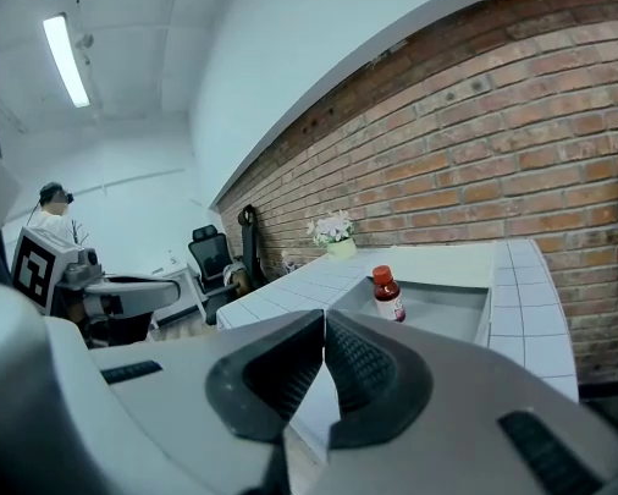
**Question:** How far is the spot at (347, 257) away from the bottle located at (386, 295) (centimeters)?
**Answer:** About 44.8 centimeters apart.

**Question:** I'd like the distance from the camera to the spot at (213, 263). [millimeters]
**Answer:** Looks like 2447 millimeters.

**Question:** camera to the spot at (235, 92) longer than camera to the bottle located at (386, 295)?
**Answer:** yes

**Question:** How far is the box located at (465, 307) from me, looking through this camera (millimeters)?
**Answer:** Maybe 242 millimeters.

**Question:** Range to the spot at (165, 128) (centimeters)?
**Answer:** Estimated at 229.1 centimeters.

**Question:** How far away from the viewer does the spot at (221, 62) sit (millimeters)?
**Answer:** I'd estimate 1026 millimeters.

